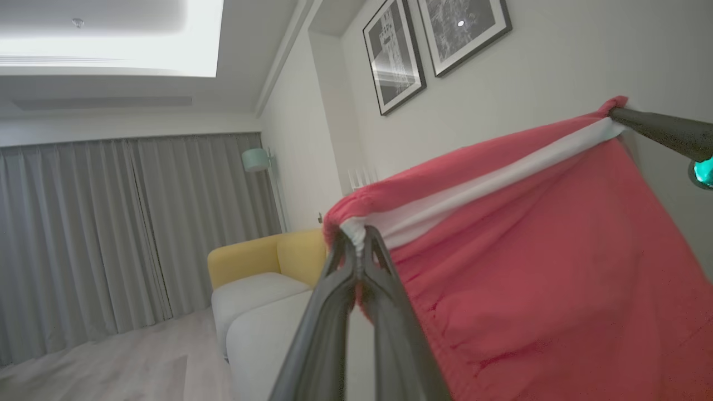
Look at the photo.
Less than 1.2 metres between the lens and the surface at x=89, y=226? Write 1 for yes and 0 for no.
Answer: 0
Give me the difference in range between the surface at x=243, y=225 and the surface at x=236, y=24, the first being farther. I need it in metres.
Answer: 1.35 metres farther.
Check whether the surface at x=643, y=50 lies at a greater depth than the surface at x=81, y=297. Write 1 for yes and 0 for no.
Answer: 0
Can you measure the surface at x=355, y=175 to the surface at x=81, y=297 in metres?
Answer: I'd say 3.06 metres.
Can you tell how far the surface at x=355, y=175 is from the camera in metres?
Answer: Its depth is about 2.05 metres.
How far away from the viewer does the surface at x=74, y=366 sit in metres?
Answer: The camera is 2.00 metres from the surface at x=74, y=366.
